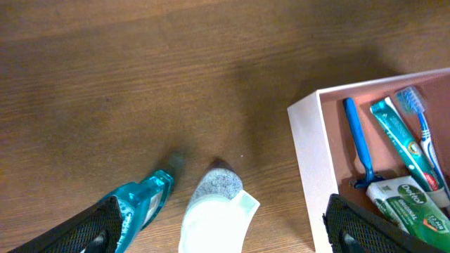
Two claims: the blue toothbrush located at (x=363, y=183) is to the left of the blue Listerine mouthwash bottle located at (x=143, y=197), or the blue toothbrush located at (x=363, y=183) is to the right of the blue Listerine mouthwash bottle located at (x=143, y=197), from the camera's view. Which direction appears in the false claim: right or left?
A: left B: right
A

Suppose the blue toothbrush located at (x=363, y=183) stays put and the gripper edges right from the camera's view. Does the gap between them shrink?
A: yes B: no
A

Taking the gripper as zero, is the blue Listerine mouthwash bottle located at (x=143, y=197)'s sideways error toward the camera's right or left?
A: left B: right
A

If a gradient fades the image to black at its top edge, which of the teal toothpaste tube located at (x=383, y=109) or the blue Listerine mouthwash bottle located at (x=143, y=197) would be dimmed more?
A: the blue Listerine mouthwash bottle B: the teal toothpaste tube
B

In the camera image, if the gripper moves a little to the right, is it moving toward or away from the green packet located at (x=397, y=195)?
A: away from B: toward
B

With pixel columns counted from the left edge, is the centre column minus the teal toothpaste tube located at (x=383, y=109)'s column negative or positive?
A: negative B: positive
A

